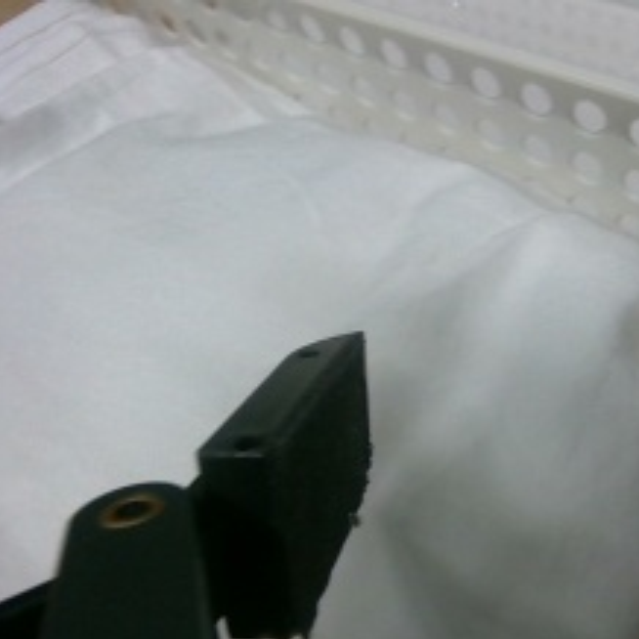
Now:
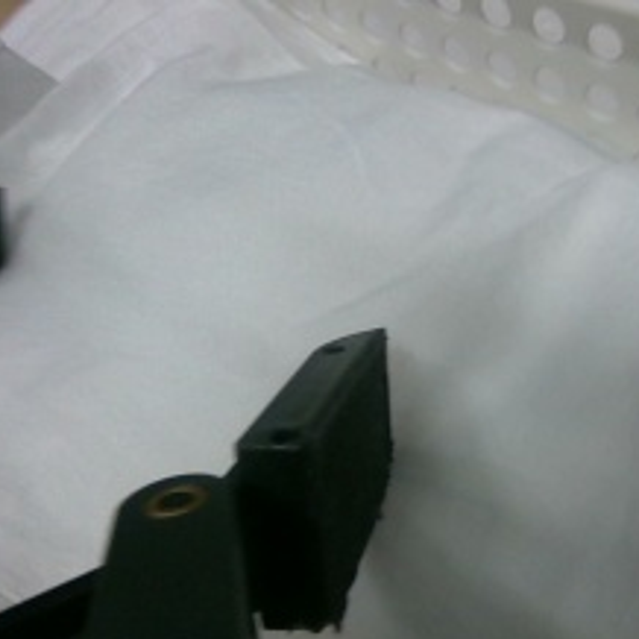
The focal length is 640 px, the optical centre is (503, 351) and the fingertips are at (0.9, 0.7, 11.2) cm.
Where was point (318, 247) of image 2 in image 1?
[271, 292]
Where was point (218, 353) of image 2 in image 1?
[177, 393]
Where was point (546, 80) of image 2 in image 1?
[487, 129]
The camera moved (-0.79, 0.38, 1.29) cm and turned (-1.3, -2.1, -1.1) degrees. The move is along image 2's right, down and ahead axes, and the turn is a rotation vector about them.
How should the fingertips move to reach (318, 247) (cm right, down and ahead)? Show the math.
Same point in image 1: (271, 292)
Lens distortion: small
Without the rotation = (271, 292) rotated by (1.3, 2.1, 1.1) degrees = (298, 274)
Parallax in y = 274 - 247 = 27 px
Pixels from centre = 274 - 351 = -77 px
Depth = (focal length * move down - pixels from centre * move ahead) / parallax = (640 * 0.38 - (-77) * 1.29) / 27 = (243.2 - (-99.33)) / 27 = 342.53 / 27 = 12.7 cm
Right of the camera = (x - centre x) * depth / focal length = (318 - 503) * 12.7 / 640 = -3.7 cm
Down from the camera = (y - centre y) * depth / focal length = (247 - 351) * 12.7 / 640 = -2.1 cm
Offset = (right, down, depth) - fingertips = (-3.7, -2.1, 12.7) - (0.9, 0.7, 11.2) = (-4.6, -2.8, 1.5) cm
Would closing now pinch that exact spot? no
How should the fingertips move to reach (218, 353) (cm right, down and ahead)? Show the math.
Same point in image 1: (177, 393)
Lens distortion: small
Without the rotation = (177, 393) rotated by (1.3, 2.1, 1.1) degrees = (206, 372)
Parallax in y = 372 - 353 = 19 px
Pixels from centre = 372 - 351 = 21 px
Depth = (focal length * move down - pixels from centre * move ahead) / parallax = (640 * 0.38 - 21 * 1.29) / 19 = (243.2 - 27.09) / 19 = 216.11 / 19 = 11.4 cm
Right of the camera = (x - centre x) * depth / focal length = (218 - 503) * 11.4 / 640 = -5.1 cm
Down from the camera = (y - centre y) * depth / focal length = (353 - 351) * 11.4 / 640 = 0.0 cm
Offset = (right, down, depth) - fingertips = (-5.1, 0.0, 11.4) - (0.9, 0.7, 11.2) = (-6.0, -0.7, 0.2) cm
Would closing now pinch that exact spot? no
